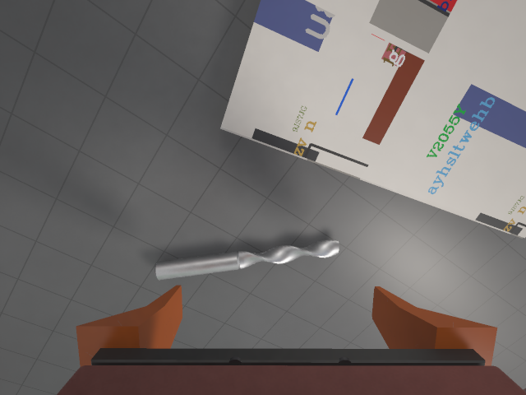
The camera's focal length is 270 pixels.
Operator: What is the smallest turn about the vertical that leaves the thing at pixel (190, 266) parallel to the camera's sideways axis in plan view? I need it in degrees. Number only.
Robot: 6
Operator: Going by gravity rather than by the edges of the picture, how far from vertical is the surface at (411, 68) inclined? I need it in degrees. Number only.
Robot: 90
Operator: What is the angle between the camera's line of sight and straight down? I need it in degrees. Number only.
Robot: 24
